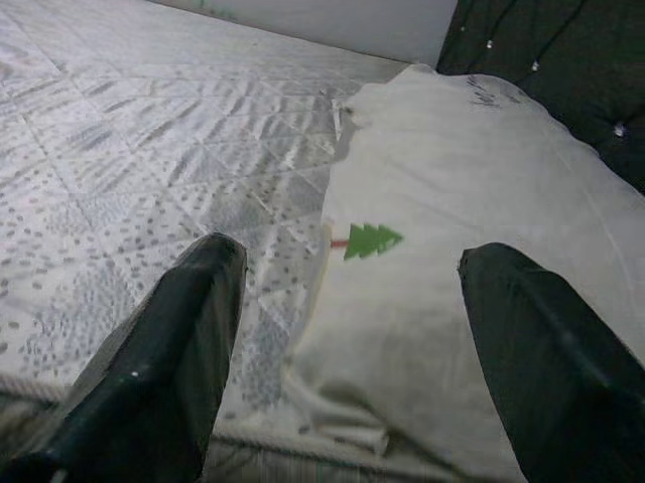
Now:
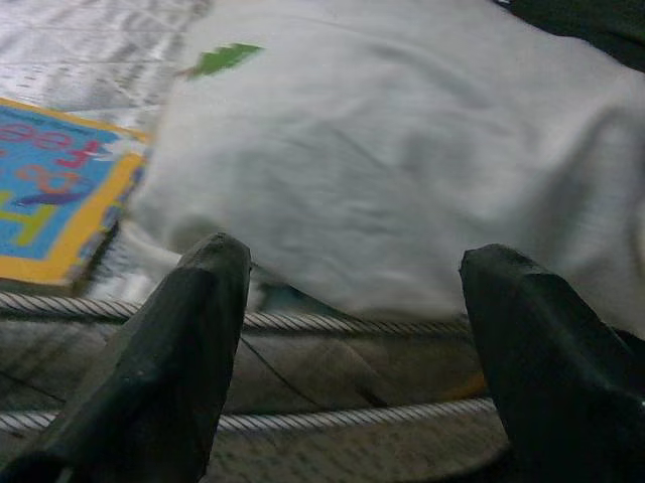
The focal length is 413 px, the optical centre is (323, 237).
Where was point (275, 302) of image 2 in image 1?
[398, 454]
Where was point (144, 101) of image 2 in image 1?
[281, 216]
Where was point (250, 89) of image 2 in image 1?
[395, 279]
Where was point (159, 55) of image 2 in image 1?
[290, 164]
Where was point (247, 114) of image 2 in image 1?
[392, 302]
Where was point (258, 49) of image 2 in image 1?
[400, 238]
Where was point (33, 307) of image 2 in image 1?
[219, 432]
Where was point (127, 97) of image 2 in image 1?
[268, 212]
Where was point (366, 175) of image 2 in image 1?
hidden
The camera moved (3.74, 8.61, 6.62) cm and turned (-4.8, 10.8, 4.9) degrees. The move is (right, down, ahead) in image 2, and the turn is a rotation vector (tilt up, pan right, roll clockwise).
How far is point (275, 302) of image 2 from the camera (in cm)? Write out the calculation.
In image 1: (398, 454)
Lens distortion: small
Without the rotation = (398, 454) rotated by (4.8, -10.8, -4.9) degrees = (334, 404)
Parallax in y = 404 − 302 = 102 px
Pixels from centre = 404 − 237 = 167 px
Depth = (focal length × move down − pixels from centre × move ahead) ÷ parallax = (413 × 8.61 − 167 × 6.62) ÷ 102 = (3555.93 − 1105.54) ÷ 102 = 2450.39 ÷ 102 = 24.0 cm
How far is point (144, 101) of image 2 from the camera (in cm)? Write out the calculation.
In image 1: (281, 216)
Lens distortion: small
Without the rotation = (281, 216) rotated by (4.8, -10.8, -4.9) degrees = (196, 187)
Parallax in y = 187 − 101 = 86 px
Pixels from centre = 187 − 237 = -50 px
Depth = (focal length × move down − pixels from centre × move ahead) ÷ parallax = (413 × 8.61 − (-50) × 6.62) ÷ 86 = (3555.93 − (-331)) ÷ 86 = 3886.93 ÷ 86 = 45.2 cm
